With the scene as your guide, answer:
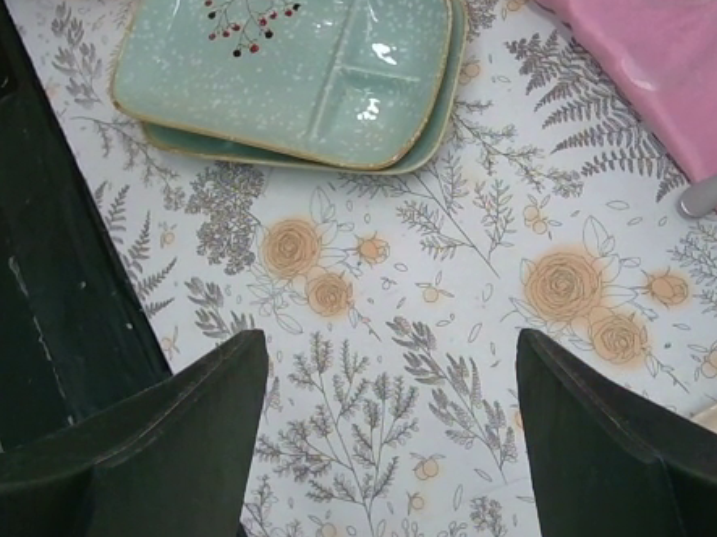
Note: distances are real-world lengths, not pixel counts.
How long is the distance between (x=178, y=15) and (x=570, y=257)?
12.15 inches

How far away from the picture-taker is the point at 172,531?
0.090m

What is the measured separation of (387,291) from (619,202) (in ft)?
0.478

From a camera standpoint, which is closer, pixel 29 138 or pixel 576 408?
pixel 576 408

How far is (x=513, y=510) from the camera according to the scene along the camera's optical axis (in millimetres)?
337

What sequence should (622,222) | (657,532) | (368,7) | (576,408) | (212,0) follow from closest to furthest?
(657,532)
(576,408)
(622,222)
(368,7)
(212,0)

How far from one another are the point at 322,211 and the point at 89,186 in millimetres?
185

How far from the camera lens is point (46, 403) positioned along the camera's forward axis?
439mm

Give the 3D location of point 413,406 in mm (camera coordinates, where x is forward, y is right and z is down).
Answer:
(367, 32, 80)

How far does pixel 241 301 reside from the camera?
0.415m

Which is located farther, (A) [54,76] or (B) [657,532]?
(A) [54,76]

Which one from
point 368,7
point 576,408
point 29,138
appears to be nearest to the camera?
point 576,408

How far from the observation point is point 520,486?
0.340 meters

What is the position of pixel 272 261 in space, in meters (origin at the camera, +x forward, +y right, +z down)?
(0.415, -0.055, -0.005)

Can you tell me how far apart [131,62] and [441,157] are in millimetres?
217

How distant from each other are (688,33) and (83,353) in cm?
43.6

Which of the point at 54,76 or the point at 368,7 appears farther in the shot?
the point at 54,76

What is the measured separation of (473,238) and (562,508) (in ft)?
0.925

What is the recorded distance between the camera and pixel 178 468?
0.302ft

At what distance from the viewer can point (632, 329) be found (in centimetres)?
34.1

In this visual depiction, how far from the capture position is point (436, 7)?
15.34 inches

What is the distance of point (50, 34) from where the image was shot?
1.713 feet

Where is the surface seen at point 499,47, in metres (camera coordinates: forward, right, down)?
(0.405, 0.091, -0.143)
